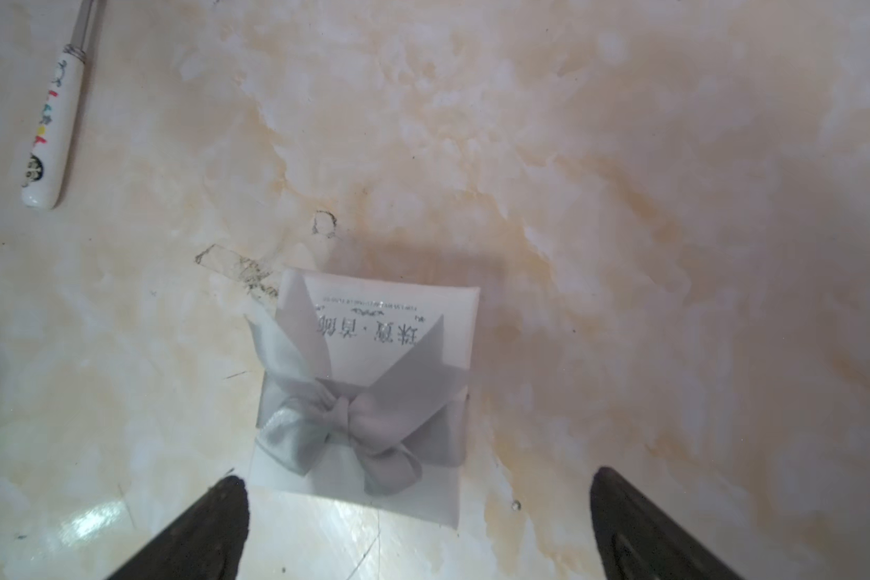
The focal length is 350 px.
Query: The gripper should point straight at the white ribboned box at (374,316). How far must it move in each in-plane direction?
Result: 1.6 cm left, then 2.6 cm up
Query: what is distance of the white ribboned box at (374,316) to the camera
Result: about 12.3 cm
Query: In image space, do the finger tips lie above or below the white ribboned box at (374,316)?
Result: below
